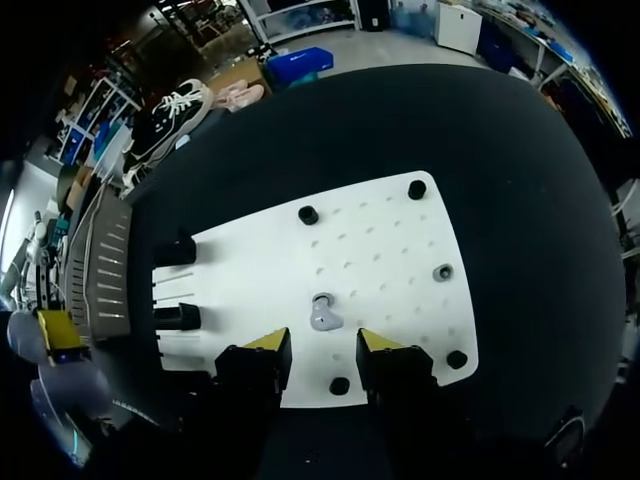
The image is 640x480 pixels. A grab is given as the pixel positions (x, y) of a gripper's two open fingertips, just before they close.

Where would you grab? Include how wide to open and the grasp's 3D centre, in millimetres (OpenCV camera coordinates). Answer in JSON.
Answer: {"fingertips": [[303, 318], [358, 300]], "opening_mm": 37, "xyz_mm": [4, 37, 129]}

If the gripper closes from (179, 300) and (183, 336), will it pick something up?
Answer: Yes

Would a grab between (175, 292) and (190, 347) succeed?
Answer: Yes

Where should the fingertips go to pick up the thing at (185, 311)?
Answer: [[182, 294], [188, 341]]

